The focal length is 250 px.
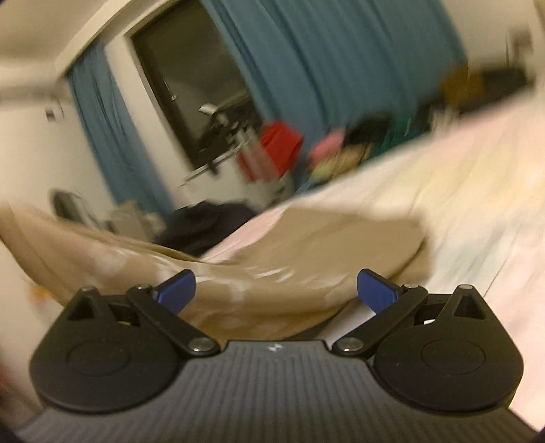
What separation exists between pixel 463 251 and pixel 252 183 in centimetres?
123.8

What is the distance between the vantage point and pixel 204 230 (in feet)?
2.234

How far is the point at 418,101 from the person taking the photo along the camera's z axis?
1.414 metres

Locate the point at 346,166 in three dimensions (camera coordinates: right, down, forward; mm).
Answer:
(349, -238, 1259)

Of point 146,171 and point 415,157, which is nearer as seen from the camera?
point 415,157

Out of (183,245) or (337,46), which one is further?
(337,46)

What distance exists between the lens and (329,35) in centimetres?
131.7

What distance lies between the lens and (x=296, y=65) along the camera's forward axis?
1.411m

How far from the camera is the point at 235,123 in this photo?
1.175 meters

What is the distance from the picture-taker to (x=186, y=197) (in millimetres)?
1925

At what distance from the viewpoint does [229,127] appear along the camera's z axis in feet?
3.753

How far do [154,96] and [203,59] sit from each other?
1.620 feet

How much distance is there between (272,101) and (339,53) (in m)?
0.546

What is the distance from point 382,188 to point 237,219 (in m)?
0.428

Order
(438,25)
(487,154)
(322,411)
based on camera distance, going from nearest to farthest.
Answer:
1. (322,411)
2. (487,154)
3. (438,25)

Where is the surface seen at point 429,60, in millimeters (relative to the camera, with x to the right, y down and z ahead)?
(1043, -1053, 1288)

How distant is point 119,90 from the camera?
1608mm
